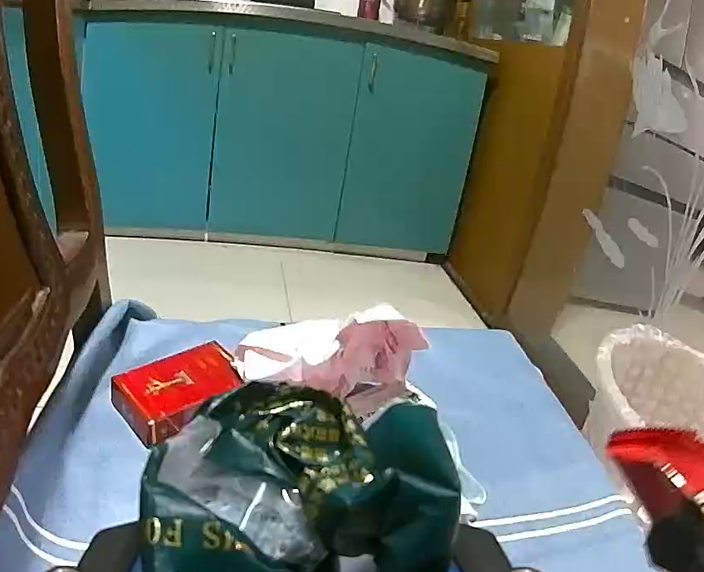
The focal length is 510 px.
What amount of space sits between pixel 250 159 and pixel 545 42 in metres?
0.976

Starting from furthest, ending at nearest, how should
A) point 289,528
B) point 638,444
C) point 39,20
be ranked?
1. point 39,20
2. point 638,444
3. point 289,528

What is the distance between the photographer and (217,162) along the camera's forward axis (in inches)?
59.36

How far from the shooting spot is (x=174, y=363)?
34.1 cm

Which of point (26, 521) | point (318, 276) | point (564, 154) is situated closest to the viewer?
point (26, 521)

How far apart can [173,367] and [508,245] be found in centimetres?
126.4

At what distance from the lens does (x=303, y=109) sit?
4.871 feet

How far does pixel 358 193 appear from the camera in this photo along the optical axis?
5.397ft

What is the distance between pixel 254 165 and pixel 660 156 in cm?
113.7

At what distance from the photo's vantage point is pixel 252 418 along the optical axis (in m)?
0.092

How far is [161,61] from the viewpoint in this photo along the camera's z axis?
52.24 inches

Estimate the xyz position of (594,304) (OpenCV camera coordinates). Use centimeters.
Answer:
(54.9, 2.6, 106.0)

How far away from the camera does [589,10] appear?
106.0 cm

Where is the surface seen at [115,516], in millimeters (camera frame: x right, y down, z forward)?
(-128, 124, 236)

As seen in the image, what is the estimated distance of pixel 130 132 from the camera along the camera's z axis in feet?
4.595

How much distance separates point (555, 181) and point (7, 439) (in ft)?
4.287

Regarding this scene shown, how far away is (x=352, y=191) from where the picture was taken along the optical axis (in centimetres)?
163.8

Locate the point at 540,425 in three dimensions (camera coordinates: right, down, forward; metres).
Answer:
(0.154, 0.107, 0.382)

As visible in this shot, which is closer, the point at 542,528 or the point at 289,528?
the point at 289,528

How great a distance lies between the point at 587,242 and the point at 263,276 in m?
0.898

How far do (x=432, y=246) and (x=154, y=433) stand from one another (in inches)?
61.80

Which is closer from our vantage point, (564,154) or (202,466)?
(202,466)

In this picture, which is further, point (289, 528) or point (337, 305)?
point (337, 305)
